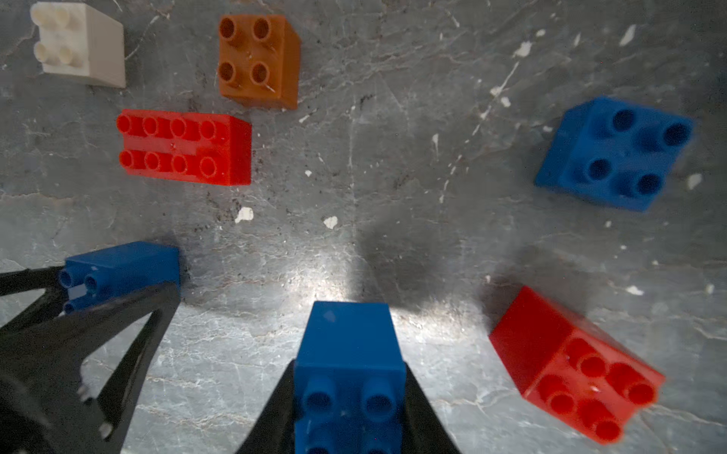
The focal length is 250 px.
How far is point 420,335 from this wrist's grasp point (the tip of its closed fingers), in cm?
5.8

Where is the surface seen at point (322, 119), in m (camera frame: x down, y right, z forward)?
(-0.052, -0.014, 0.131)

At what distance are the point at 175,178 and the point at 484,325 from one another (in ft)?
0.574

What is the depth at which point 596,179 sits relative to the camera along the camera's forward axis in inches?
3.60

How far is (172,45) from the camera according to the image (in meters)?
0.142

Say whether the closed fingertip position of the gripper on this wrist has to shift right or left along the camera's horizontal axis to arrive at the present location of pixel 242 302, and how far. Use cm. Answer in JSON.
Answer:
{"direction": "left", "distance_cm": 6.7}

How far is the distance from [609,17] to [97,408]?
254 millimetres

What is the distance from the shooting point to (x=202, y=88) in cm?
14.2

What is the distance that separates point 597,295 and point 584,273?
0.012 m

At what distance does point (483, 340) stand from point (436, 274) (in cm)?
4.1

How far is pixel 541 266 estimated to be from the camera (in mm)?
121

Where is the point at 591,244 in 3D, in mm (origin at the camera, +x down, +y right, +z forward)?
(7, 110, 115)

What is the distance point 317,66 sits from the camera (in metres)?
0.128

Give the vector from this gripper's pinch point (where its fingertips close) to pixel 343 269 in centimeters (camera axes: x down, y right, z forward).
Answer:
(-2.9, -0.4, 4.6)

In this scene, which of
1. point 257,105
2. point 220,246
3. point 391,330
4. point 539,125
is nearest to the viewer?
point 391,330

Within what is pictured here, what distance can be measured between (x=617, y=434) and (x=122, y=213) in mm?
262

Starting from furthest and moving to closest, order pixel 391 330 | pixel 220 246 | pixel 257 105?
pixel 220 246
pixel 257 105
pixel 391 330

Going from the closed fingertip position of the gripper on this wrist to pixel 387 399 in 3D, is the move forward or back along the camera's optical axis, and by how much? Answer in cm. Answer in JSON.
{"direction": "back", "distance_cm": 2.2}

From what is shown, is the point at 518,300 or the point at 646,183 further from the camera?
the point at 518,300

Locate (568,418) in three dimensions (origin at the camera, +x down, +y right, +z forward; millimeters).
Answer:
(64, 78, 91)

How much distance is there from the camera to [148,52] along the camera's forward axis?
145 millimetres

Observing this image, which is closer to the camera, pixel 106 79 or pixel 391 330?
pixel 391 330

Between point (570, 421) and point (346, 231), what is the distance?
11.3cm

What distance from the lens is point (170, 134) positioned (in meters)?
0.131

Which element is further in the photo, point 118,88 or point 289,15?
point 118,88

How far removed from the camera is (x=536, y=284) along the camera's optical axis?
12.3cm

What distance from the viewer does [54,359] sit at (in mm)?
84
